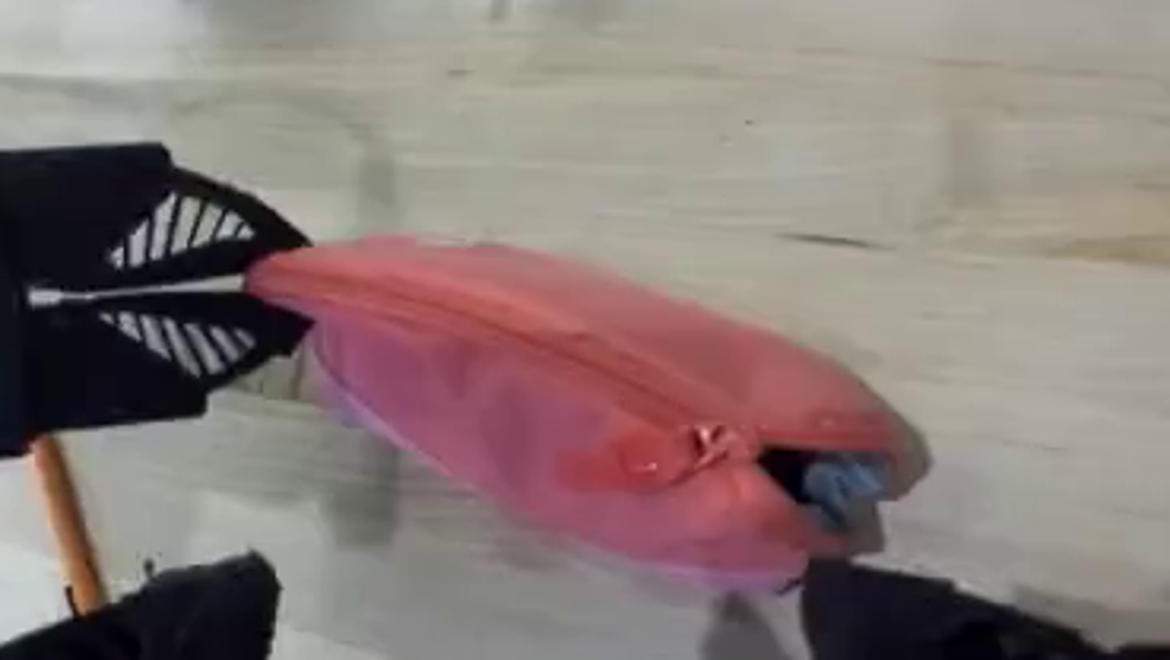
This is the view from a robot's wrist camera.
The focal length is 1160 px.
I'm curious how wide the bag is. -> 8.4 centimeters
Please estimate the real-world length of the bag, taking its longest visible dimension. -> 22.2 centimeters
